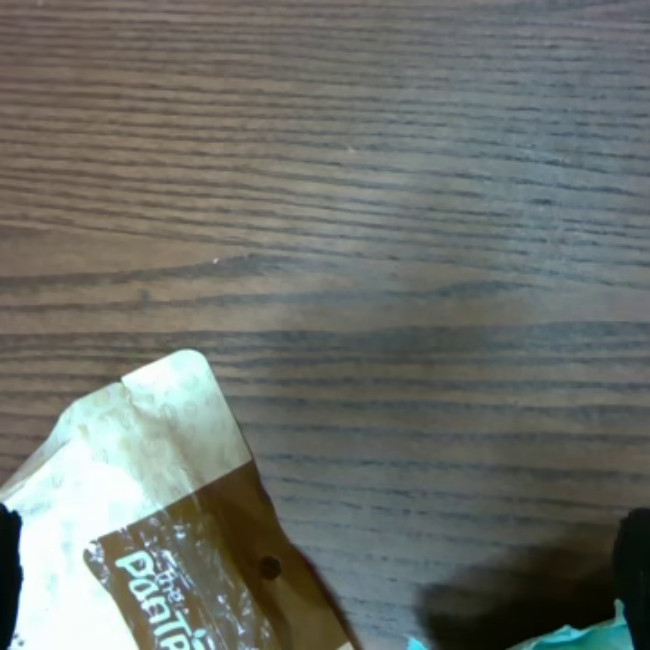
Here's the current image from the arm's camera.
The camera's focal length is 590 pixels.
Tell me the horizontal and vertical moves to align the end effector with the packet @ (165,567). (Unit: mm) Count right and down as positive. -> [-54, 76]
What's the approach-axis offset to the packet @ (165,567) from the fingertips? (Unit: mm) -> 63
